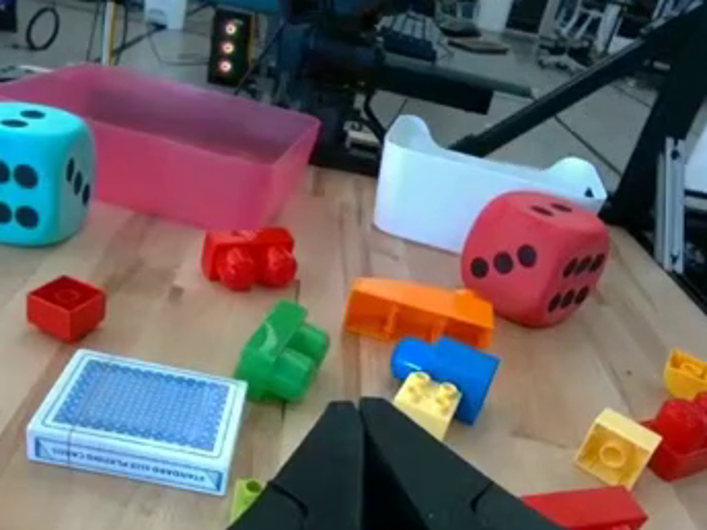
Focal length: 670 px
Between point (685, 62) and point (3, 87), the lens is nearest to point (3, 87).
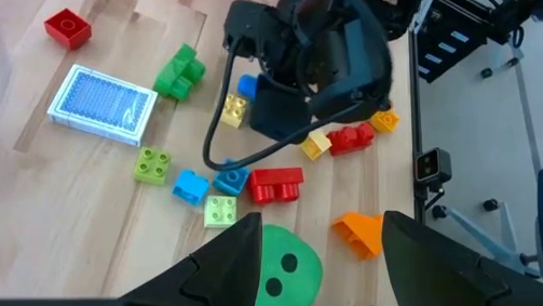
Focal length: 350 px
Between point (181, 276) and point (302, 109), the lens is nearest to point (181, 276).
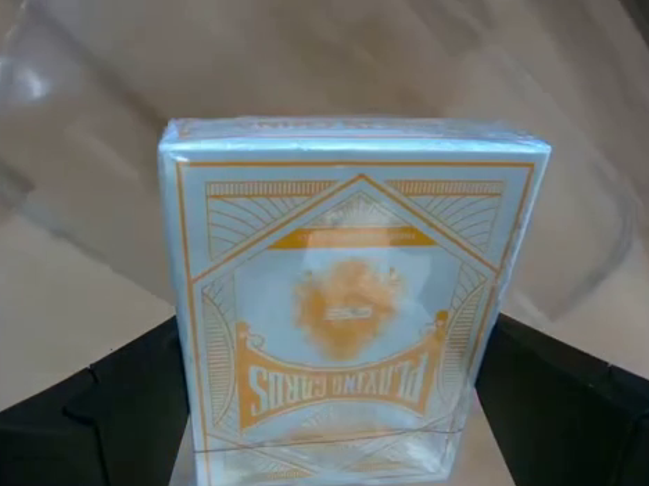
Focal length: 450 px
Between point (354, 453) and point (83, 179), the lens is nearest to point (354, 453).
